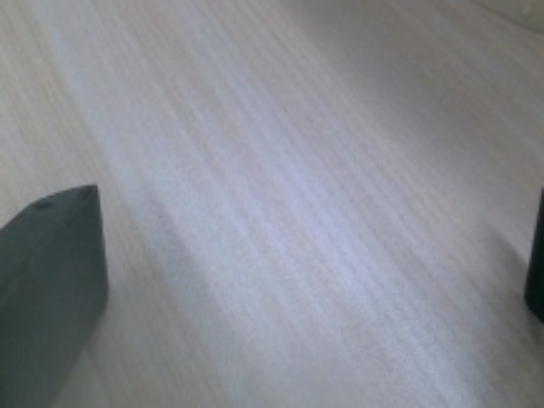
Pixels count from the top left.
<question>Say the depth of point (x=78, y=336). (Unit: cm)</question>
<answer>8</answer>
